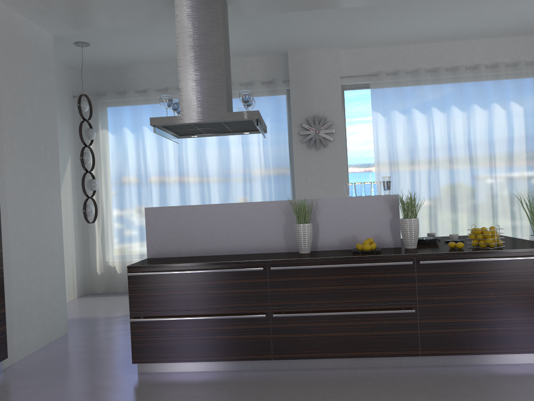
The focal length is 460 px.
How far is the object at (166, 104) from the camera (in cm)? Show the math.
Edge pixels: (165, 94), (165, 111)
Physical span: about 15.5 cm
Apparent span = 111 - 94 = 17 px
Distance from the camera = focal length * physical span / apparent span = 460 * 15.5 / 17 = 419.4 cm
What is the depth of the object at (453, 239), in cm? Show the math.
Edge pixels: (444, 240), (464, 240)
Physical span: about 17.6 cm
Apparent span = 464 - 444 = 20 px
Distance from the camera = focal length * physical span / apparent span = 460 * 17.6 / 20 = 404.8 cm
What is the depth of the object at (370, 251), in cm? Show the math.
Edge pixels: (352, 251), (381, 250)
Physical span: about 23.2 cm
Apparent span = sqrt((381 - 352)^2 + (251 - 250)^2) = 29 px
Distance from the camera = focal length * physical span / apparent span = 460 * 23.2 / 29 = 368.0 cm
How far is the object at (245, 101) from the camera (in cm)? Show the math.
Edge pixels: (240, 91), (249, 110)
Physical span: about 19.3 cm
Apparent span = sqrt((249 - 240)^2 + (110 - 91)^2) = 21 px
Distance from the camera = focal length * physical span / apparent span = 460 * 19.3 / 21 = 422.8 cm
